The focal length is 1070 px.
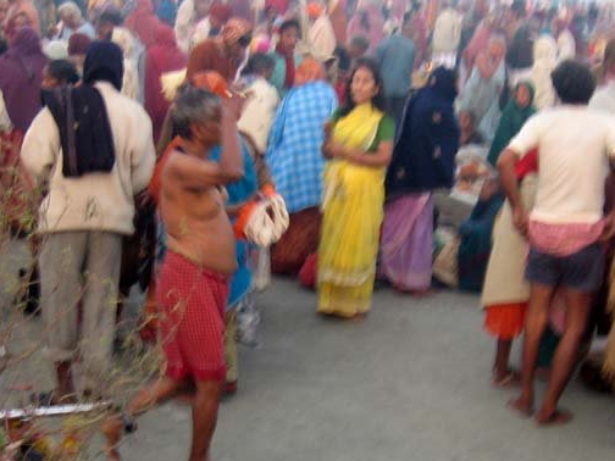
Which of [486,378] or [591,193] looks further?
[486,378]

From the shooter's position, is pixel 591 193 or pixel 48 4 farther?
pixel 48 4

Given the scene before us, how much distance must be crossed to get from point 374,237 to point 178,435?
7.27 ft

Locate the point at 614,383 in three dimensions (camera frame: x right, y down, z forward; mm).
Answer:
(1642, 817, 5621)

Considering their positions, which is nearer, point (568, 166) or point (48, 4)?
point (568, 166)

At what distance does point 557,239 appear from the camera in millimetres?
5275

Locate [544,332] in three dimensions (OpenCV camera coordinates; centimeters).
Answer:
(133, 57, 591)

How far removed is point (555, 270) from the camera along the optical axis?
212 inches

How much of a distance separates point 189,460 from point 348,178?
8.59 feet

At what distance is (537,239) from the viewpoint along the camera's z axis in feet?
17.5

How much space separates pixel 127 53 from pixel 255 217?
4875 mm

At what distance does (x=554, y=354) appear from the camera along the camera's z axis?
595 centimetres

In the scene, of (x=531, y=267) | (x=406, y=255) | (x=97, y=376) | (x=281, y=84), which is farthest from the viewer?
(x=281, y=84)

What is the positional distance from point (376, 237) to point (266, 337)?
38.0 inches

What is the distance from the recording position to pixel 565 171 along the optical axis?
17.1 ft

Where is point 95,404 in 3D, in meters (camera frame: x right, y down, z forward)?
(-0.52, 0.43, 2.61)

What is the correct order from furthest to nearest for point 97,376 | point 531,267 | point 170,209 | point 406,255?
point 406,255
point 531,267
point 170,209
point 97,376

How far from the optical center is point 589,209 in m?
5.24

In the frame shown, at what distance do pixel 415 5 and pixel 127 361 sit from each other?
1967 centimetres

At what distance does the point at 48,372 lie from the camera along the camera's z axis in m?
5.57

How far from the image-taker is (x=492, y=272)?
5.80 meters

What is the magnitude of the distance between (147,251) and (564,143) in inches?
89.6

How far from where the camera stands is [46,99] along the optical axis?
508 cm
